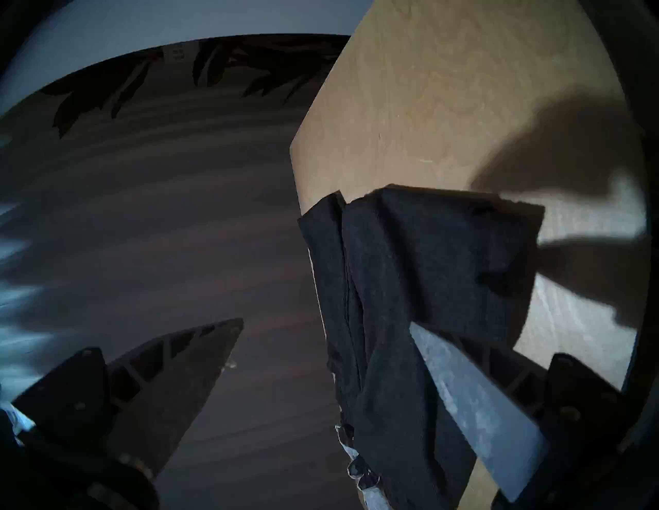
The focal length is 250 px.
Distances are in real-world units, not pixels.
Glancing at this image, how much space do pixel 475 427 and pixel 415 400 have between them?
18.3cm

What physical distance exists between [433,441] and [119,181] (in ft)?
4.134

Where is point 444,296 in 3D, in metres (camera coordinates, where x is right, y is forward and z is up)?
(0.090, 0.184, -0.032)

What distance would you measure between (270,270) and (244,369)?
479 millimetres

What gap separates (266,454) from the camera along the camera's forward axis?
3.853ft

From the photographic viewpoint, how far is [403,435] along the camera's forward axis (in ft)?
0.846

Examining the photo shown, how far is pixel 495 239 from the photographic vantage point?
0.392 feet

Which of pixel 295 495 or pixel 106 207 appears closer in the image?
pixel 106 207

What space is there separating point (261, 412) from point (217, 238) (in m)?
0.865

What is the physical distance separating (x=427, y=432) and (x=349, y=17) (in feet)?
2.213

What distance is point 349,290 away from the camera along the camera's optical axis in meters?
0.342

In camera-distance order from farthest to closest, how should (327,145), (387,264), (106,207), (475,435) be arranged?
1. (106,207)
2. (327,145)
3. (387,264)
4. (475,435)

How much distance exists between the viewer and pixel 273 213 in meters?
1.093

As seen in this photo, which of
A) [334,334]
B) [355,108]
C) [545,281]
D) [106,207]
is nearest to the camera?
[545,281]

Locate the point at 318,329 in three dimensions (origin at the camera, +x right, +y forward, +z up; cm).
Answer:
(-3.4, 120.5, -37.0)

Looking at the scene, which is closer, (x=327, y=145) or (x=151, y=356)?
(x=151, y=356)

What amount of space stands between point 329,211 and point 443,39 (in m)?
0.243

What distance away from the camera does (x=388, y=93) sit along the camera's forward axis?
20.8 cm

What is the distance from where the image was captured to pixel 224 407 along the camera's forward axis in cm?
110.6

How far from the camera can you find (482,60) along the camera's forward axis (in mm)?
119

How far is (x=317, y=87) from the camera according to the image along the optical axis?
1.101m

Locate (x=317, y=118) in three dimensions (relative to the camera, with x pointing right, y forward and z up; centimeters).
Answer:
(-1.3, 38.3, 21.4)

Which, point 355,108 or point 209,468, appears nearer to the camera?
point 355,108
